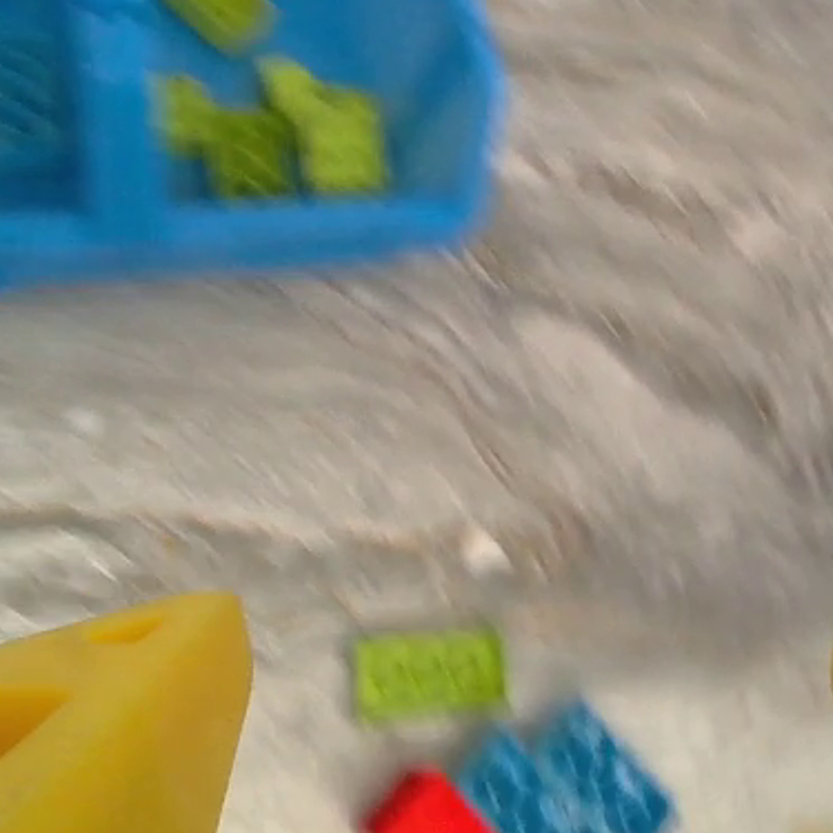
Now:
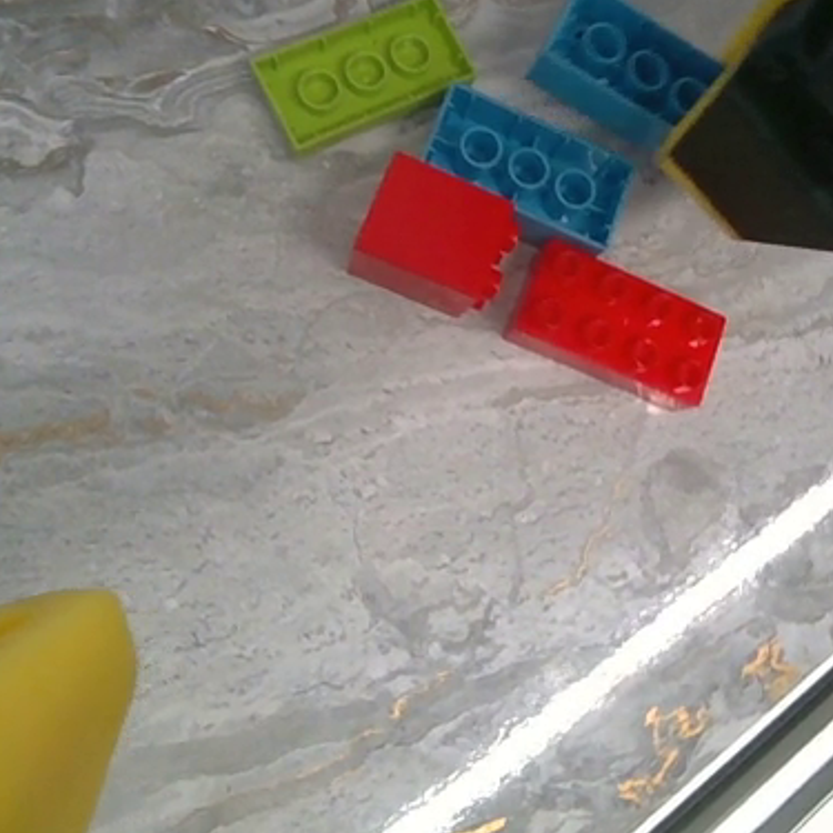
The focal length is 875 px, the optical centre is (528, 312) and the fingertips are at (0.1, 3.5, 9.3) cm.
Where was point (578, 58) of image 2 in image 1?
[585, 724]
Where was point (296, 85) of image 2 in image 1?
[377, 664]
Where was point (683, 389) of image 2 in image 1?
out of view
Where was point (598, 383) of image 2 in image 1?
out of view
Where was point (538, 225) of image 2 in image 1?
out of view
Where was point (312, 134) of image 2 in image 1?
[374, 707]
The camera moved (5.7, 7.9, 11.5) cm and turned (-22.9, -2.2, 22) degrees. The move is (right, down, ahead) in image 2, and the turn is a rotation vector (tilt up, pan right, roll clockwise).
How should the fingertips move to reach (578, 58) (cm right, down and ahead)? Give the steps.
In image 1: (585, 724)
Lens distortion: small
Corrected for the turn = (585, 724) rotated by (22.9, 2.2, -22) degrees = (686, 304)
Shift in y = 304 − 58 = 246 px
Pixels from centre = 304 − 312 = -8 px
Depth = (focal length × move down − pixels from centre × move ahead) / shift = (875 × 7.9 − (-8) × 11.5) / 246 = (6912.5 − (-92)) / 246 = 7004.5 / 246 = 28.5 cm
Right of the camera = (x − centre x) × depth / focal length = (578 − 528) × 28.5 / 875 = 1.6 cm
Down from the camera = (y − centre y) × depth / focal length = (58 − 312) × 28.5 / 875 = -8.3 cm
Offset = (right, down, depth) − fingertips = (1.6, -8.3, 28.5) − (0.1, 3.5, 9.3) = (1.5, -11.8, 19.2) cm
If I closed now, would that point be between the fingertips? no
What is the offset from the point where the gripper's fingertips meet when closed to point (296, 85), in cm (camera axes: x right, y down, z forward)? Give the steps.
In image 1: (377, 664)
Lens distortion: small
Corrected for the turn = (377, 664) rotated by (22.9, 2.2, -22) degrees = (489, 326)
Shift in y = 326 − 85 = 241 px
Pixels from centre = 326 − 312 = 14 px
Depth = (focal length × move down − pixels from centre × move ahead) / shift = (875 × 7.9 − 14 × 11.5) / 241 = (6912.5 − 161) / 241 = 6751.5 / 241 = 28.0 cm
Right of the camera = (x − centre x) × depth / focal length = (296 − 528) × 28.0 / 875 = -7.4 cm
Down from the camera = (y − centre y) × depth / focal length = (85 − 312) × 28.0 / 875 = -7.3 cm
Offset = (right, down, depth) − fingertips = (-7.4, -7.3, 28.0) − (0.1, 3.5, 9.3) = (-7.5, -10.8, 18.7) cm
If I closed now, would that point be between the fingertips? no
